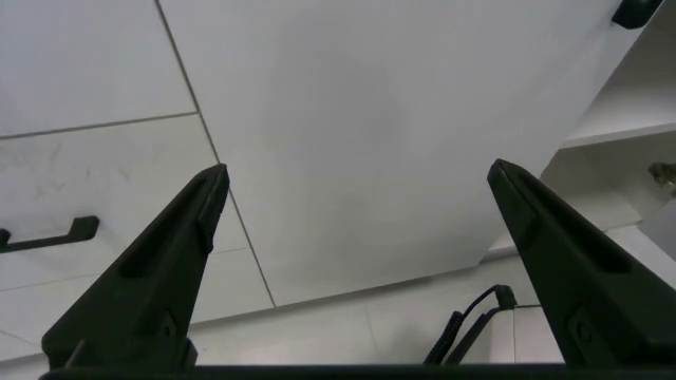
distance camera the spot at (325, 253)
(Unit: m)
It's about 0.491 m away.
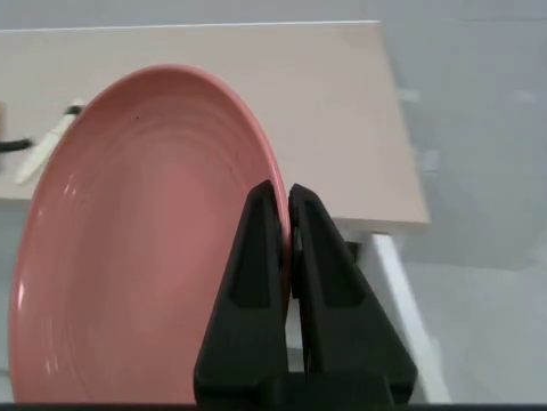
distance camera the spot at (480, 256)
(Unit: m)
It's about 1.230 m away.
